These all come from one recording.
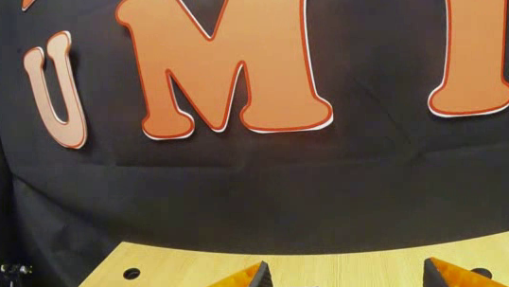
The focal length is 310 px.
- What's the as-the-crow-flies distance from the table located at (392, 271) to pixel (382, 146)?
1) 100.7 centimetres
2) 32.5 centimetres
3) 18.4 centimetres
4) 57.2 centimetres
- 2)
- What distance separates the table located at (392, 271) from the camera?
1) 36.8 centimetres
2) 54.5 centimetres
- 2)
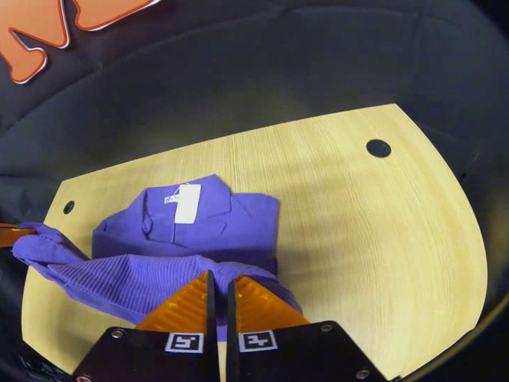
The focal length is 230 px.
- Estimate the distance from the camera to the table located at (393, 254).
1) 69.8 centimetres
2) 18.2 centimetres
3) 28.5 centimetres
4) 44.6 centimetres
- 3)
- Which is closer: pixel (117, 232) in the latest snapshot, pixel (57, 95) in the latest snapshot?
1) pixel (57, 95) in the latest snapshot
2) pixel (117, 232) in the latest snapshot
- 1)
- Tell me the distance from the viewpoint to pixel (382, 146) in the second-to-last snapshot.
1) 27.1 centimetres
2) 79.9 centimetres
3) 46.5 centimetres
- 3)
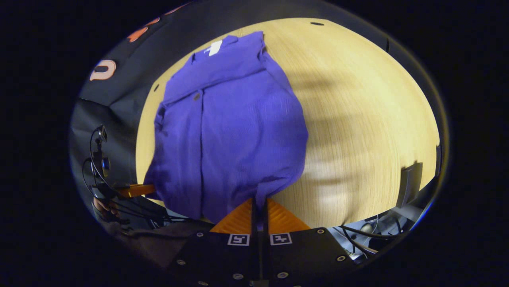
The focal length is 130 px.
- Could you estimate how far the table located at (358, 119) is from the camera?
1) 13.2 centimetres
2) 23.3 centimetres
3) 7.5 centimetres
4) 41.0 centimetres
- 1)
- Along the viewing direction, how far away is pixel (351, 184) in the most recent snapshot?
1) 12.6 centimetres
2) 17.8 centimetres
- 1)
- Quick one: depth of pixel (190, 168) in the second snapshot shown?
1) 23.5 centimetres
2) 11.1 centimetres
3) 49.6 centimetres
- 3)
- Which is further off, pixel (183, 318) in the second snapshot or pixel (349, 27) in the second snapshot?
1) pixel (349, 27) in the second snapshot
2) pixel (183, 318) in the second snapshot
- 1)
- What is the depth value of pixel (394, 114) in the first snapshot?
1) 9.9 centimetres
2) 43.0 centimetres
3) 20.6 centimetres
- 2)
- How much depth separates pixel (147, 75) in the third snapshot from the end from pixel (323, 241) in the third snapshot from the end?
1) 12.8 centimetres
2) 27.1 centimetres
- 1)
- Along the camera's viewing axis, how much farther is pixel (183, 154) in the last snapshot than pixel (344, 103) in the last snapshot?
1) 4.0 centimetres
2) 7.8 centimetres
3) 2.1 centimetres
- 2)
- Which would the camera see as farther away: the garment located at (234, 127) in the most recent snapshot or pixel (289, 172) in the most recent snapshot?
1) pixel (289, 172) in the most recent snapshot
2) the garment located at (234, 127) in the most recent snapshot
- 2)
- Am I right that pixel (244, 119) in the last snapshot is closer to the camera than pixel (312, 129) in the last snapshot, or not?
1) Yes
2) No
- 2)
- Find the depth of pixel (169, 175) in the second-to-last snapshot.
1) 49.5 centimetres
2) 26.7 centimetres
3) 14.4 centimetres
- 1)
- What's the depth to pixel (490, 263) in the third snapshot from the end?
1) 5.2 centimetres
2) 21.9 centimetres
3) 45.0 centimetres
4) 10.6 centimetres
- 3)
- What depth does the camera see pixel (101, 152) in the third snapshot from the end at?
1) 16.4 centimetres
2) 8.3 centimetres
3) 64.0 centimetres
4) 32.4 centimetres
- 3)
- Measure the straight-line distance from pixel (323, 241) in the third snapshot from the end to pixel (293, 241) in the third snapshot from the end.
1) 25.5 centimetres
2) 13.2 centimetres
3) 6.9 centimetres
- 3)
